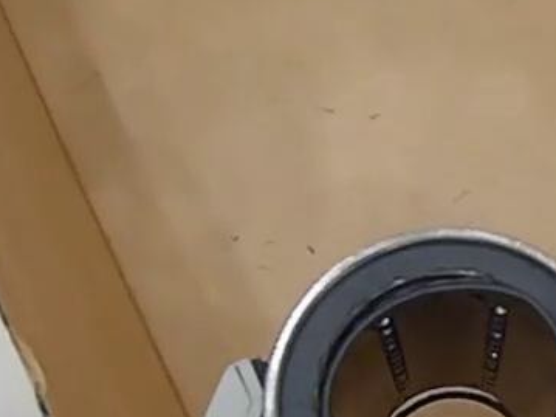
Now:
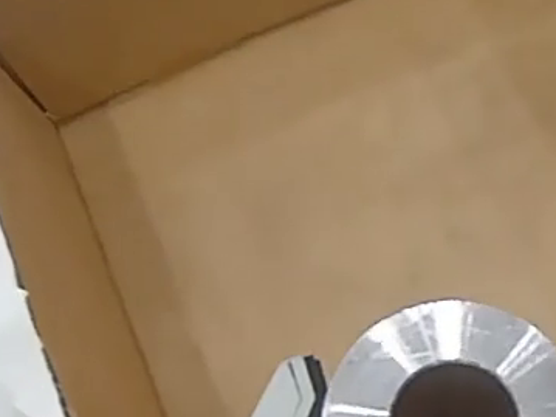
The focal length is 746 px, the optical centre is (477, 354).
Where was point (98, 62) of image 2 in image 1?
out of view
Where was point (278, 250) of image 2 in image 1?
out of view
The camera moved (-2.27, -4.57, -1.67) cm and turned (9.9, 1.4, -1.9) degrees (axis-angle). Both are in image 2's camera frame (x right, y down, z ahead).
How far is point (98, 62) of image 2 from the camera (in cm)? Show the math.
Same point in image 1: out of view, so can't triangulate
Estimated depth ≈ 25.2 cm
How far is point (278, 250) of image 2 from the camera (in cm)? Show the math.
Same point in image 1: out of view, so can't triangulate
Estimated depth ≈ 25.0 cm
